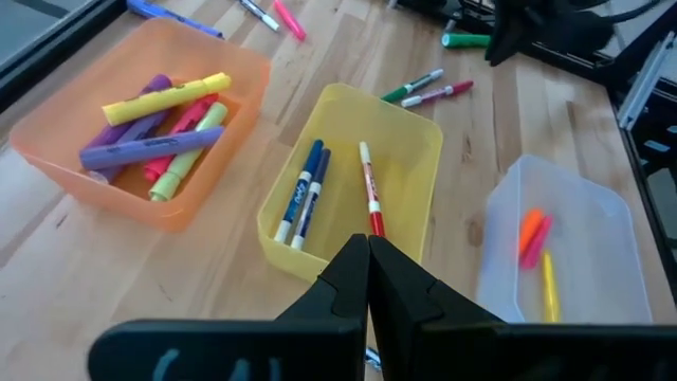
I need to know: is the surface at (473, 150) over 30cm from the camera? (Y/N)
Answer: Y
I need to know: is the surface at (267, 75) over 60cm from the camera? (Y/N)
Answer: N
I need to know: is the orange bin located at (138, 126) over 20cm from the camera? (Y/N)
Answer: Y
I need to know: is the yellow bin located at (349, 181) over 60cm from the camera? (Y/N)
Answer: N
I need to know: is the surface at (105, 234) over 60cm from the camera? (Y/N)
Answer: N
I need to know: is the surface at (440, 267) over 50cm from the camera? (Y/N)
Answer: N
